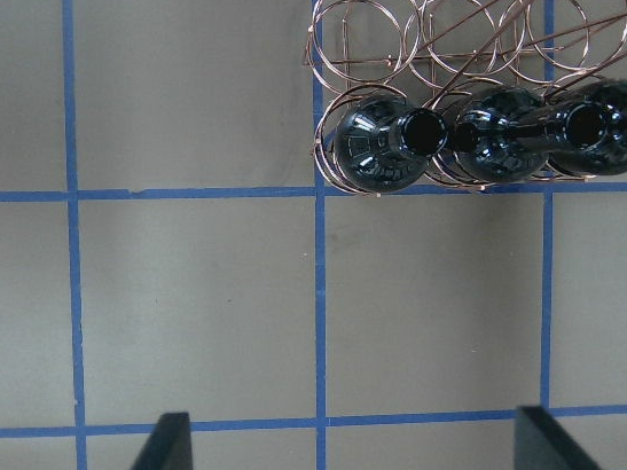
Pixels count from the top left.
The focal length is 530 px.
Could you check which is nearer to the camera, the spot at pixel (16,203) or the spot at pixel (581,172)? Answer: The spot at pixel (581,172).
Tell me the distance between the camera and the spot at pixel (80,291). Report lengths in cm. Answer: 53.1 cm.
What is the distance between the camera and the spot at pixel (566,239), in cm? Answer: 55.5 cm.
